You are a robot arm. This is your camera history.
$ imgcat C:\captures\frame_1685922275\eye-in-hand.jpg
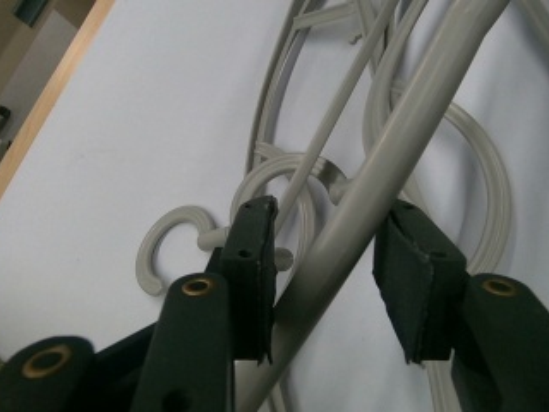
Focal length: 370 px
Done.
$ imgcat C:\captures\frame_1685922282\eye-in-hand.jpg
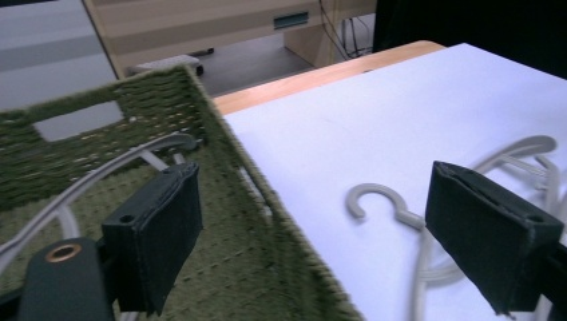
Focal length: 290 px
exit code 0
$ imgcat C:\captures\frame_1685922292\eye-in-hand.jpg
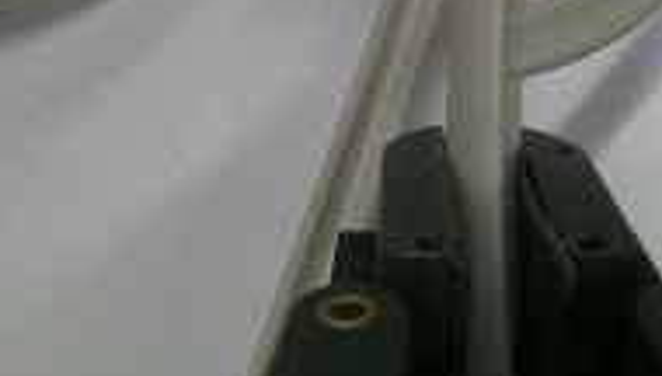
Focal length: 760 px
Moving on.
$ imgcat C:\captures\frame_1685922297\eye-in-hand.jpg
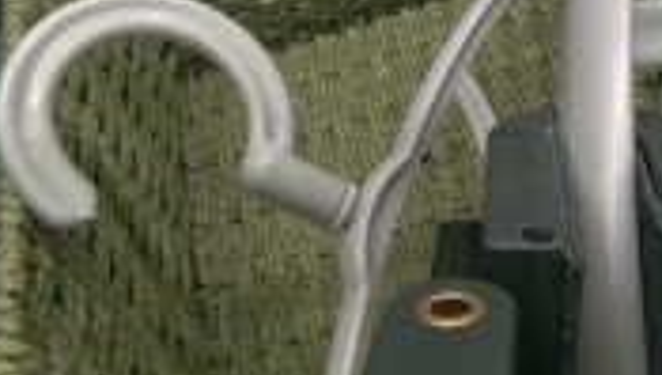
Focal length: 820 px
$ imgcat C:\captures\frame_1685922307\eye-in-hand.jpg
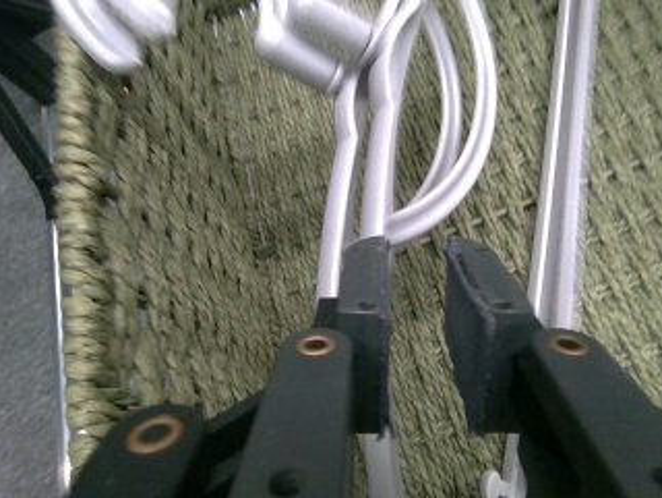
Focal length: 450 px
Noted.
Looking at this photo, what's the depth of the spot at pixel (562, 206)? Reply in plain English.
Depth: 0.189 m.
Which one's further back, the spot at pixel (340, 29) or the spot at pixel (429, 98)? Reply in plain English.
Probably the spot at pixel (429, 98).
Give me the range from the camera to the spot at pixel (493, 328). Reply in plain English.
0.074 m, roughly.
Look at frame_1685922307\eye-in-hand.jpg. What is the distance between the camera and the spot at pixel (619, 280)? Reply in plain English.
0.173 m from the camera.
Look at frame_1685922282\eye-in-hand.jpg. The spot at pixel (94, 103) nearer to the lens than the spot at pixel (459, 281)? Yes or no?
No
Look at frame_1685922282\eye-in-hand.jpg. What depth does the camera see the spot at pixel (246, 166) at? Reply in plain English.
About 0.204 m.
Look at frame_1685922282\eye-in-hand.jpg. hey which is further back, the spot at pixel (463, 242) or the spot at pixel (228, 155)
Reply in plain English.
I'd go with the spot at pixel (228, 155).
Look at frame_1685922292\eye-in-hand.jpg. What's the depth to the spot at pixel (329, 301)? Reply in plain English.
The spot at pixel (329, 301) sits about 0.075 m away.
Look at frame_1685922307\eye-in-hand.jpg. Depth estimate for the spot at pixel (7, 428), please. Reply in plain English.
Looks like 0.921 m.
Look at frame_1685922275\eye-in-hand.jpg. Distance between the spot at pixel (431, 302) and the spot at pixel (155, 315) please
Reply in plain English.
Roughly 0.213 m.
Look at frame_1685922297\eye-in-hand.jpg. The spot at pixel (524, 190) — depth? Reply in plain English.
The depth is 0.086 m.
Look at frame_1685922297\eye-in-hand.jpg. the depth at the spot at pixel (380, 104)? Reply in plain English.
I'd estimate 0.325 m.
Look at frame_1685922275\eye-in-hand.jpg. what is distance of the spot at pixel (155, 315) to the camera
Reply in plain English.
Close to 0.248 m.
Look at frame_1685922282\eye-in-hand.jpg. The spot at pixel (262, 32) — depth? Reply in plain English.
Approximately 1.548 m.
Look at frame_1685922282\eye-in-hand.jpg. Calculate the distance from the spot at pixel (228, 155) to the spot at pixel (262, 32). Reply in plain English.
About 1.444 m, straight-line.
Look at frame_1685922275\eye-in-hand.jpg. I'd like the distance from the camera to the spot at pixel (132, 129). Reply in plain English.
The depth is 0.334 m.
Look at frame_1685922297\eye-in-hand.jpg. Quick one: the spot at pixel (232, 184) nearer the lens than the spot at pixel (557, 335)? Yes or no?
No
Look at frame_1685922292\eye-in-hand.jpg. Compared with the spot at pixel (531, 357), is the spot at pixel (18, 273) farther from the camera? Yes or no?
Yes
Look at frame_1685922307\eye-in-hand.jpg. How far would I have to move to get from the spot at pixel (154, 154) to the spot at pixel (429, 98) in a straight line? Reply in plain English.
Roughly 0.140 m.
